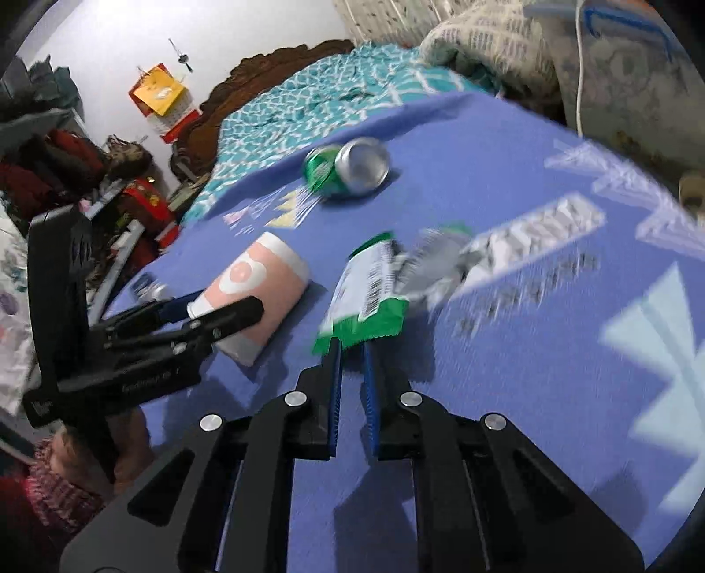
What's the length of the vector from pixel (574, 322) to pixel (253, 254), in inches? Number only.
8.1

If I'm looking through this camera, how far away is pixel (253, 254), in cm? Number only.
18.1

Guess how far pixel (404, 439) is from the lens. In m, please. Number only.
0.064

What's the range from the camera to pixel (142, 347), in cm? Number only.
10.9

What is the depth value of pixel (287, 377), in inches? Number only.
6.6

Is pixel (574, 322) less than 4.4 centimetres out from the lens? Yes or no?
No.

